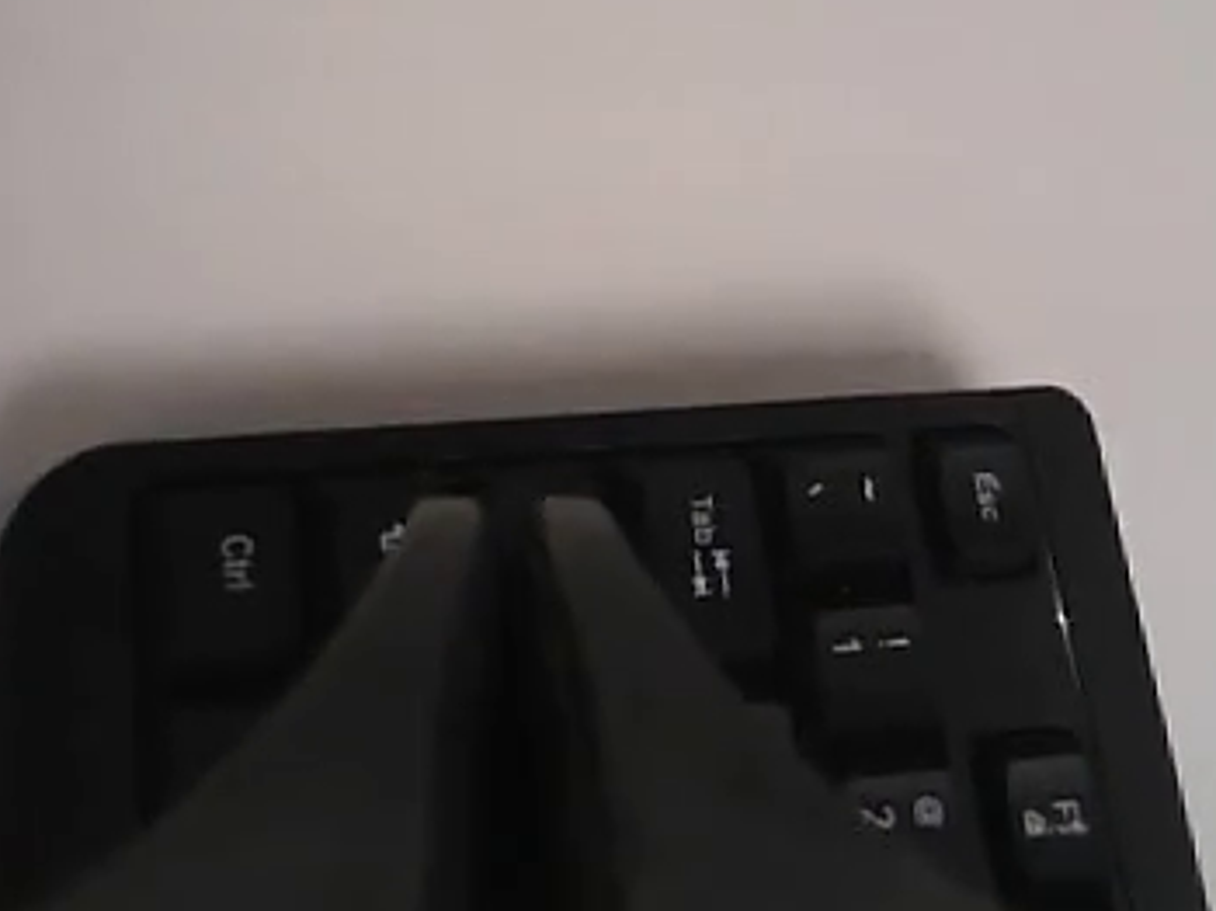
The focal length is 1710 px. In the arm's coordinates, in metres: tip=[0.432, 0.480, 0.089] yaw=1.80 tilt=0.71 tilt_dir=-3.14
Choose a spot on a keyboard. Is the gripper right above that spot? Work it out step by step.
Keyboard: at (901, 575)
Going straight down, the gripper lands at: (330, 762)
Gap right in the image ≈ 0.067 m
Gap up in the image ≈ 0.022 m
Image right, in the arm's axes = (cos(yaw), sin(yaw)) = (cos(1.80), sin(1.80)) = (-0.227, 0.974)
Image up, in the arm's axes = (-sin(yaw), cos(yaw)) = (-0.974, -0.227)
Move = gap right × image right + gap up × image up = 0.067 × (-0.227, 0.974) + 0.022 × (-0.974, -0.227) = (-0.037, 0.060) m
Goal = tip + move = (0.432, 0.480) + (-0.037, 0.060) = (0.395, 0.540) m
Length of the move = √((-0.037)² + 0.060²) = 0.070 m
Lined up (within 0.02 m)? 0.070 ≥ 0.02, so no
